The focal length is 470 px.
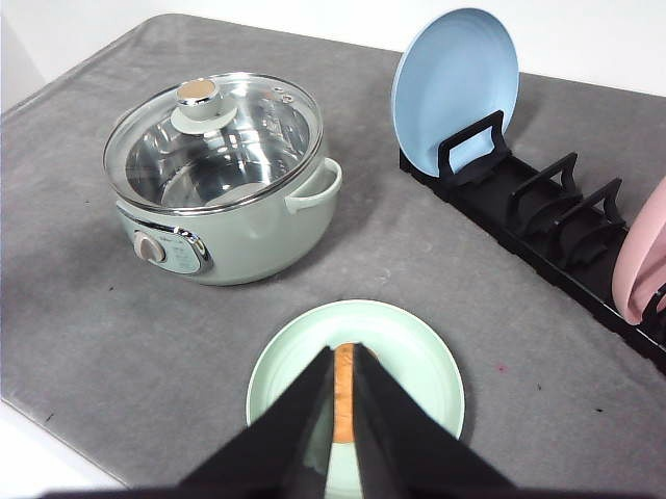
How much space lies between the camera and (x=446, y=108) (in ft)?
1.992

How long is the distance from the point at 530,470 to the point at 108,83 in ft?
2.989

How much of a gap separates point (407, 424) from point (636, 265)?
0.368 m

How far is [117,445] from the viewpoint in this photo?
447 mm

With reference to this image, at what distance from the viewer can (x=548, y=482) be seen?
1.301 ft

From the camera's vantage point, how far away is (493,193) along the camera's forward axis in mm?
604

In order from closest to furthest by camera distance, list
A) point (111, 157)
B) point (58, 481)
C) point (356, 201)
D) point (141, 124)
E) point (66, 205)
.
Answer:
point (58, 481) → point (111, 157) → point (141, 124) → point (356, 201) → point (66, 205)

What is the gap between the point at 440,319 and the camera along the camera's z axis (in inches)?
19.89

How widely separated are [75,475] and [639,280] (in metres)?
0.564

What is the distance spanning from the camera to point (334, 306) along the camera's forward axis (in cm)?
49.8

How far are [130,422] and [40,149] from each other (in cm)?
53.3

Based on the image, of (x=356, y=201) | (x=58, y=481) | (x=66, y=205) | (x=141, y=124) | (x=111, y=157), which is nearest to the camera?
(x=58, y=481)

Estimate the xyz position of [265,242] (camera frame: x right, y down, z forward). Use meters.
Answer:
(-0.080, -0.006, 0.492)

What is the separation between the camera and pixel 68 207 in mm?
670

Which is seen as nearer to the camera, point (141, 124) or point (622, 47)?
point (141, 124)

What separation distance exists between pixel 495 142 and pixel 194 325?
44.7 cm

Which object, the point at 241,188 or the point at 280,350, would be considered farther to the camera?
the point at 241,188

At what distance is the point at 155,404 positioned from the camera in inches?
18.49

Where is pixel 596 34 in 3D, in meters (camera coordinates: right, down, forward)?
(0.380, -0.319, 0.706)

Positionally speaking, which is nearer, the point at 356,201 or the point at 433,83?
the point at 433,83

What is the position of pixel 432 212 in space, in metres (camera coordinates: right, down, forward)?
(0.116, -0.046, 0.605)

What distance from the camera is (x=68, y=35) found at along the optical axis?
129.0 cm

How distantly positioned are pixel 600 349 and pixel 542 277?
96mm
